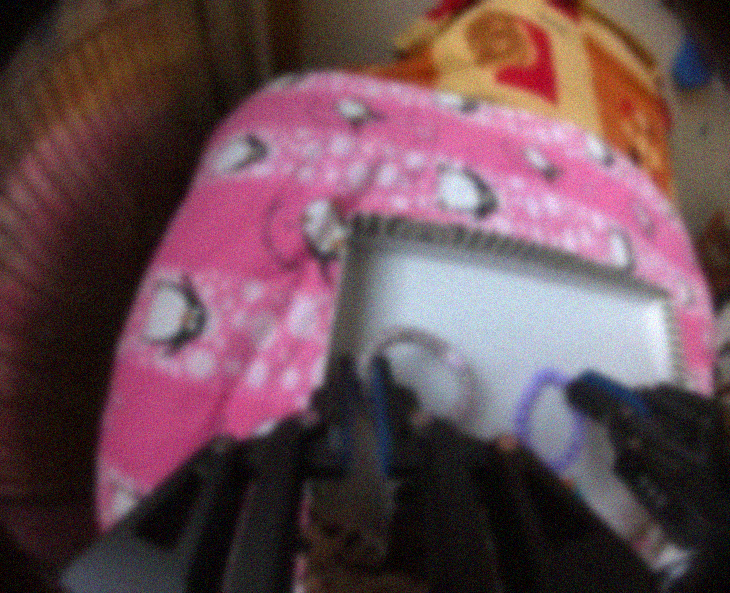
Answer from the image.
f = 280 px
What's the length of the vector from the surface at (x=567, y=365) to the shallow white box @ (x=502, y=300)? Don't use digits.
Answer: Seven centimetres
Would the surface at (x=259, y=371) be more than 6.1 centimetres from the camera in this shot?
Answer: Yes
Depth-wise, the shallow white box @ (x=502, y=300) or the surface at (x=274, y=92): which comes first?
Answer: The shallow white box @ (x=502, y=300)
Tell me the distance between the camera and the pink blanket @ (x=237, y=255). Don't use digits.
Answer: Sixteen centimetres
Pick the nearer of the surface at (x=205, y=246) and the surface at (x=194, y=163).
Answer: The surface at (x=205, y=246)
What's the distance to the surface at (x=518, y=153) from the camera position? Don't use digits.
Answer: Twenty-two centimetres
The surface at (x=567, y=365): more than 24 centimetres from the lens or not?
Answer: No
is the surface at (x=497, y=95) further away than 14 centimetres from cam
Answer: Yes
